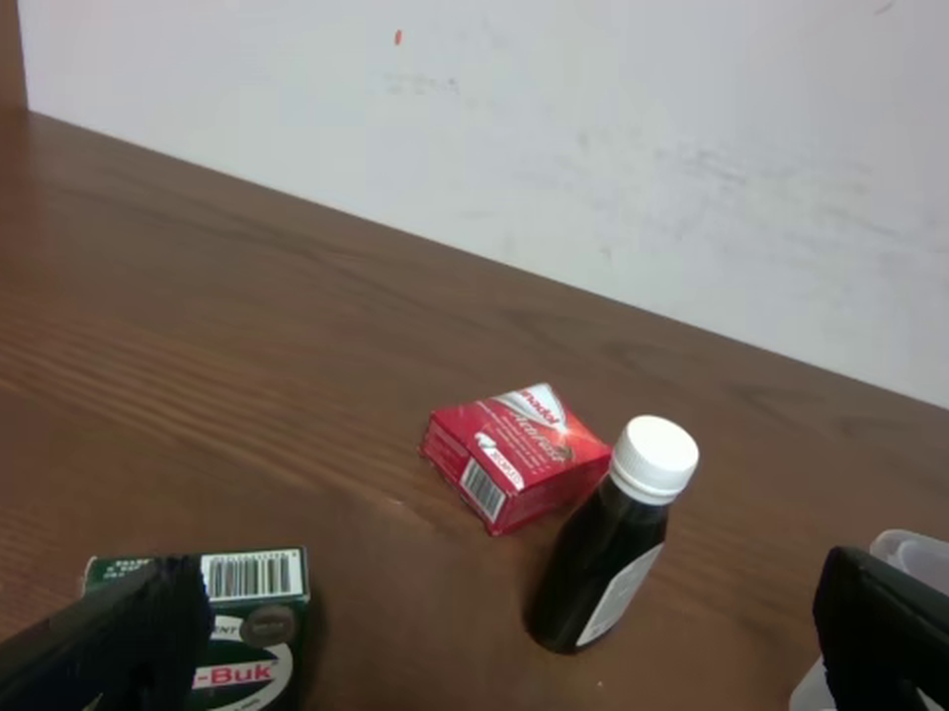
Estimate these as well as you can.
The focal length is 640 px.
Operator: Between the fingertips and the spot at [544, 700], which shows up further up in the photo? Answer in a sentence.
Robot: In the photo, the fingertips appear further up.
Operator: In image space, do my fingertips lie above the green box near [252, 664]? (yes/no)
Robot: Yes.
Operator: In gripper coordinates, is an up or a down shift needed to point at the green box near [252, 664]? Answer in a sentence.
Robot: To aim directly at the green box near [252, 664], the end effector must shift, in its own frame, down.
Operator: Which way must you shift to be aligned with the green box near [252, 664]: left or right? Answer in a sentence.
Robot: Aligning the TCP with the green box near [252, 664] requires a shift to the left.
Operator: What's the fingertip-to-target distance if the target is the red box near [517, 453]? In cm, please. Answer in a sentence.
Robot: The red box near [517, 453] sits 23.9 cm from the gripper's fingertips.
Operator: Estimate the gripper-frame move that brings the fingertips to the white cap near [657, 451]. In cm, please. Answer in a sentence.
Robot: The hand-frame displacement from the fingertips to the white cap near [657, 451] is 6.1 cm to the right, 6.7 cm down and 13.2 cm forward.
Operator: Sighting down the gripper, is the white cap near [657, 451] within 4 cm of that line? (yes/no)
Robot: No
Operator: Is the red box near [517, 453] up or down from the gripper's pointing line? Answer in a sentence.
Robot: In gripper coordinates, pointing straight at the red box near [517, 453] requires the gripper to move down.
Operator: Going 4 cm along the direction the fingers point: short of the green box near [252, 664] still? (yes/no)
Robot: Yes
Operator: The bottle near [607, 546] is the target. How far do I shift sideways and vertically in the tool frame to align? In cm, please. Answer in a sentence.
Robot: The alignment correction needed for the bottle near [607, 546] in the end effector's frame is 4.5 cm to the right and 10.8 cm down.
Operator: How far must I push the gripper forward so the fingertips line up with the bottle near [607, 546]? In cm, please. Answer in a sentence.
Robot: To be level with the bottle near [607, 546], the gripper must still advance 12.6 cm.
